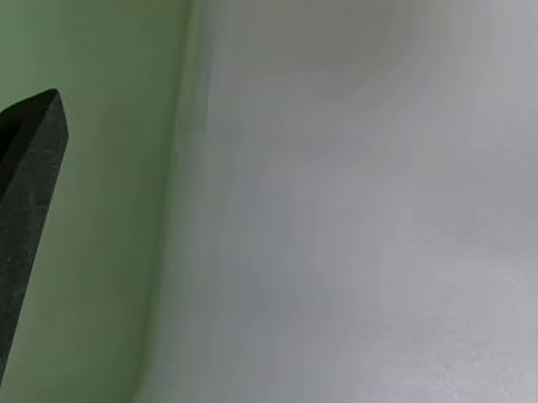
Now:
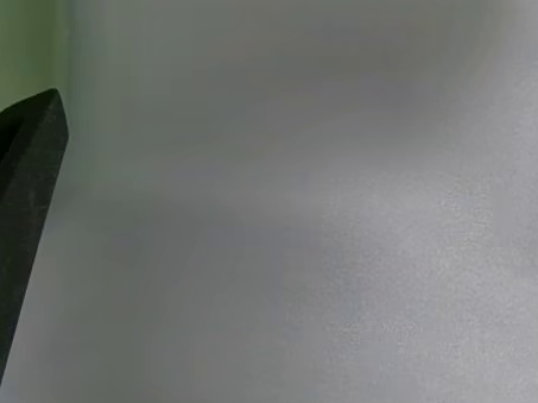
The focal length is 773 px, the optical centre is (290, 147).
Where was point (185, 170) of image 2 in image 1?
[242, 392]
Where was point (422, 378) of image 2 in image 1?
out of view
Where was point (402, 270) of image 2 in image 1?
out of view
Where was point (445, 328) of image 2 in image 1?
out of view
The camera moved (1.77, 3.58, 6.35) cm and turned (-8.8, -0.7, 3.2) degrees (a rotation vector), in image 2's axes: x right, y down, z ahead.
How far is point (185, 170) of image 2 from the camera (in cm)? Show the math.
Match in image 1: (242, 392)
Lens distortion: small
With the camera's turn undone = (242, 392) rotated by (8.8, 0.7, -3.2) degrees = (263, 268)
Shift in y = 268 - 170 = 98 px
Pixels from centre = 268 - 147 = 121 px
Depth = (focal length * move down - pixels from centre * move ahead) / shift = (773 * 3.58 - 121 * 6.35) / 98 = (2767.34 - 768.35) / 98 = 1998.99 / 98 = 20.4 cm
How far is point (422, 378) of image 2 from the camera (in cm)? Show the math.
Match in image 1: out of view, so can't triangulate
Depth by eye ~ 21.0 cm
